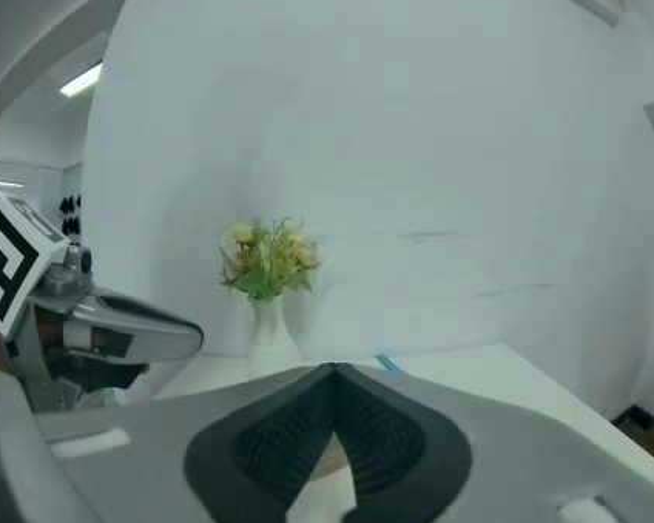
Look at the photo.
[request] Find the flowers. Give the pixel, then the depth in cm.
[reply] (272, 256), 33 centimetres
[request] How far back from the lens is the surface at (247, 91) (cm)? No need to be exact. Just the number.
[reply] 45
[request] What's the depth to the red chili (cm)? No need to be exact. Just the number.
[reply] not in frame
